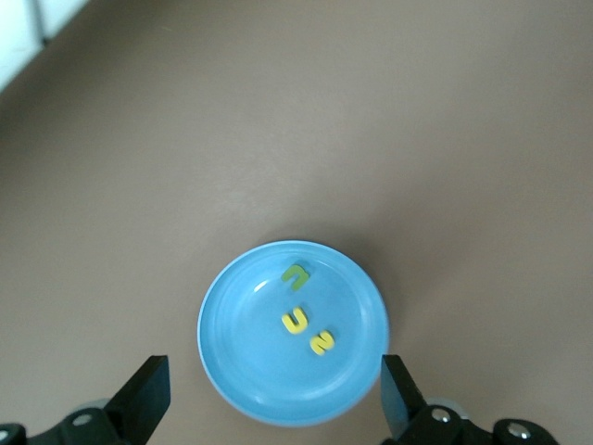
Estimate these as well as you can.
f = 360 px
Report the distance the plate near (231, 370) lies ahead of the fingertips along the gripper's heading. 21.2 cm
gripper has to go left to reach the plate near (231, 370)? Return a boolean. True
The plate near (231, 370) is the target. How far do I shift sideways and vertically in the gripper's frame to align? 6.4 cm left; 11.2 cm down
